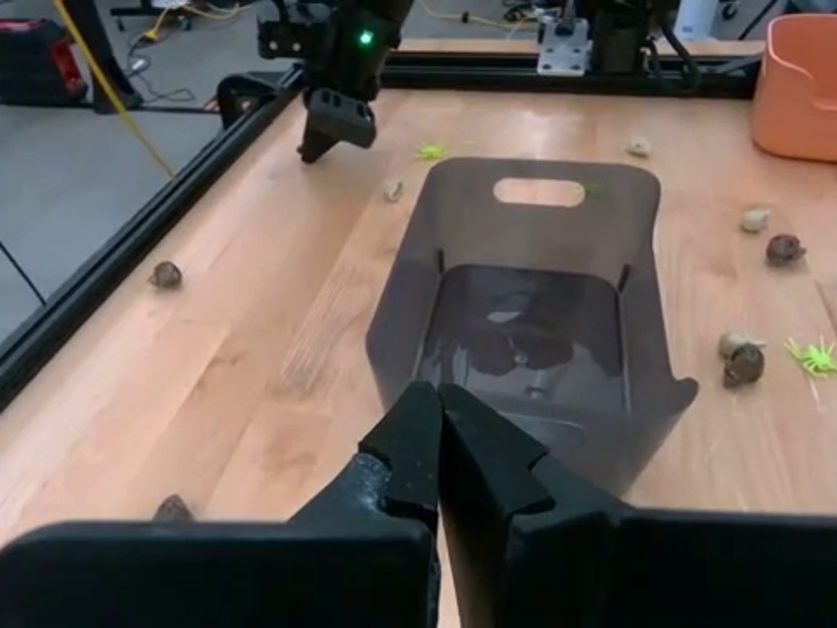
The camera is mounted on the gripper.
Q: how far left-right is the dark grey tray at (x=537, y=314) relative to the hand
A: 0.096 m right
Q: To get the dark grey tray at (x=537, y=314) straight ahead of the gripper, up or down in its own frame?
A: down
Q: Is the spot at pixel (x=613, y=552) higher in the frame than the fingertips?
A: no
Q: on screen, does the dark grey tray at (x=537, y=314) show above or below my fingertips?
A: above
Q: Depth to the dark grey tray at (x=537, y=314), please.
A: ~0.375 m
